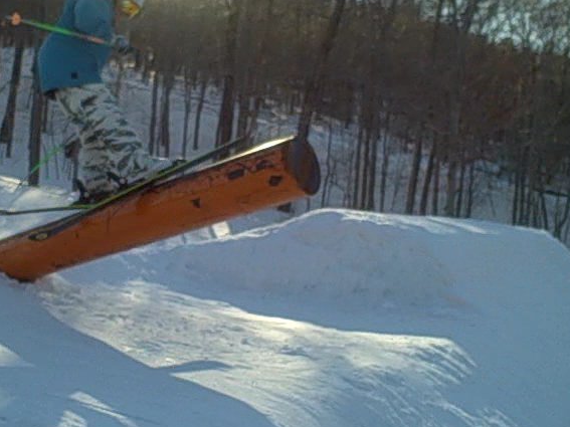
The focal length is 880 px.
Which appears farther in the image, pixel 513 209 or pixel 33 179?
pixel 513 209

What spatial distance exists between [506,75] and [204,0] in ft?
42.8

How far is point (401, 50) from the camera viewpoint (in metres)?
34.0

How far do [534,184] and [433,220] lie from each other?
91.8 feet

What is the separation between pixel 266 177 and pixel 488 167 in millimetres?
42701

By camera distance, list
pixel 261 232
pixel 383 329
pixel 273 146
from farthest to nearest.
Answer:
1. pixel 261 232
2. pixel 383 329
3. pixel 273 146

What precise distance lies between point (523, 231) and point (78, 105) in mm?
6958

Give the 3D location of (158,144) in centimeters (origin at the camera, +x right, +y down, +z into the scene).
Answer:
(-585, -320, 4068)

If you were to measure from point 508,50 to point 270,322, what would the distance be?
31.0 meters

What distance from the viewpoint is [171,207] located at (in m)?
5.54

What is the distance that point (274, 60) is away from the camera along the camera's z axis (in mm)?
37021

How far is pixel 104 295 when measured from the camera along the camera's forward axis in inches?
257

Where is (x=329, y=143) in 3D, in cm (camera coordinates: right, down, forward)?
(206, -327, 4111)

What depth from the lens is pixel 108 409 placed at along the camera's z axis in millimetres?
3737

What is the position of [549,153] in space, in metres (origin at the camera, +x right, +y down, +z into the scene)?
(11.56, -2.64, 38.78)

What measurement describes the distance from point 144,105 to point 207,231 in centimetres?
3731

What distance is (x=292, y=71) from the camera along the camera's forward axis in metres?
38.5

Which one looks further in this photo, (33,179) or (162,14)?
(162,14)

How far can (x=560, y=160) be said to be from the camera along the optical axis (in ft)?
131

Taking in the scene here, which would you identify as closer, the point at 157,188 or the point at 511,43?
the point at 157,188

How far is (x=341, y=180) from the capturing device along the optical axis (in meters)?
43.3

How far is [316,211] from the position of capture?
32.9ft

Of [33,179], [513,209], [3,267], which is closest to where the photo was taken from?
[3,267]
